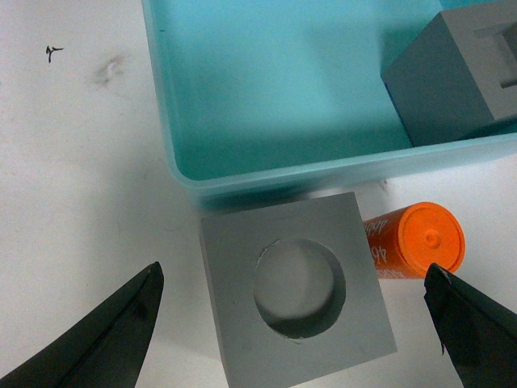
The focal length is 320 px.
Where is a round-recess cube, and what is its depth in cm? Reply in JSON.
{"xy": [298, 289], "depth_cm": 16.9}
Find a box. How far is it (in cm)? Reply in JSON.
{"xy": [275, 97], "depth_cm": 27.8}
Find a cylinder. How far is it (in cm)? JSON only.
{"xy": [416, 243], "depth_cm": 18.5}
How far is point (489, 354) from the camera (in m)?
0.076
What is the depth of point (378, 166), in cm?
18.3
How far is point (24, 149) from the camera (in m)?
0.233
